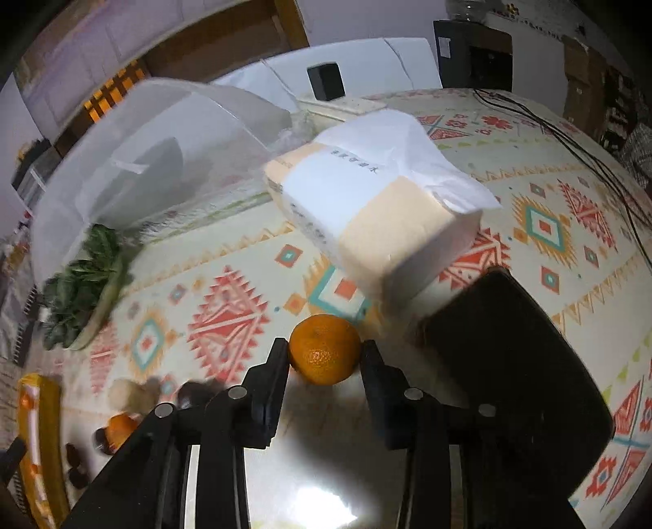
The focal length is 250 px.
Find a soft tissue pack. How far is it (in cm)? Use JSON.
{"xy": [379, 204], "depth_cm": 11.7}
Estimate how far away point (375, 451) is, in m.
0.108
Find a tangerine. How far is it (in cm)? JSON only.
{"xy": [325, 349], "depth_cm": 10.7}
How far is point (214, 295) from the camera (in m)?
0.193
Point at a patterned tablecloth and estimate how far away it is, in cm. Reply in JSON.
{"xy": [228, 318], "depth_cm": 17.7}
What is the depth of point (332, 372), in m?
0.106
